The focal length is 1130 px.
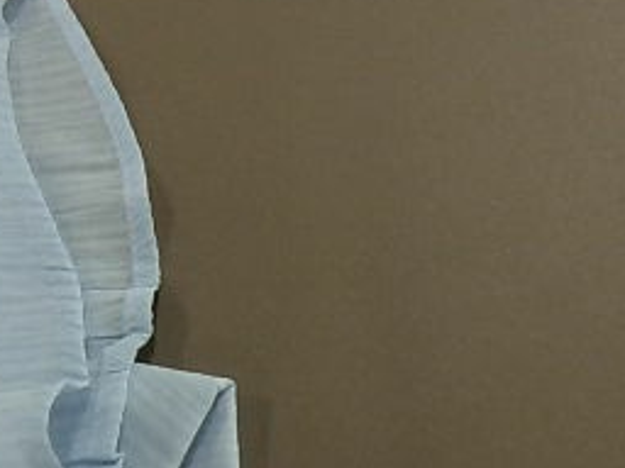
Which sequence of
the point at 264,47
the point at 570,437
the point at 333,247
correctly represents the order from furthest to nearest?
1. the point at 264,47
2. the point at 333,247
3. the point at 570,437

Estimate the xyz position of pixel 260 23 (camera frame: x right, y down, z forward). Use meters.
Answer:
(-0.017, -0.072, 0.402)

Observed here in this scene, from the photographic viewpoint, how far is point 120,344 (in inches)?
13.96

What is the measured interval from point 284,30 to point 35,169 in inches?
3.80

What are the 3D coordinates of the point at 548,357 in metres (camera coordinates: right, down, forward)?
(0.068, 0.035, 0.319)

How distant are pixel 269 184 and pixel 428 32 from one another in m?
0.074

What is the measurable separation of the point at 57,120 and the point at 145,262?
6.8 centimetres

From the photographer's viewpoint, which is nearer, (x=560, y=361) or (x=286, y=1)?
(x=560, y=361)

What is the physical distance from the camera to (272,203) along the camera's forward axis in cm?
36.8

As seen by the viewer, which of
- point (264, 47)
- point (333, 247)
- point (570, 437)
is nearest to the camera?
point (570, 437)

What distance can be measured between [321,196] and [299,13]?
73mm

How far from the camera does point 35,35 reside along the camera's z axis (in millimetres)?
425

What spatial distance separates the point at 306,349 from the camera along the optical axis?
34.1cm

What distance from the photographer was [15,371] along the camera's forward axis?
0.363 meters

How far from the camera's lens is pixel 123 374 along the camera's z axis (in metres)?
0.349

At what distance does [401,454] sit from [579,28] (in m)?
0.152

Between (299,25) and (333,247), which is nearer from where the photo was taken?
(333,247)

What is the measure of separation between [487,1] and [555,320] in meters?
0.118

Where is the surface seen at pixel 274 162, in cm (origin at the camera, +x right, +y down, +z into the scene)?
(-1.2, -2.3, 37.5)

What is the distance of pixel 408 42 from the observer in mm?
382

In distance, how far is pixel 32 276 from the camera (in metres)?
0.378

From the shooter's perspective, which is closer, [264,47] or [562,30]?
[562,30]

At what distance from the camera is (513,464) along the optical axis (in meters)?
0.307
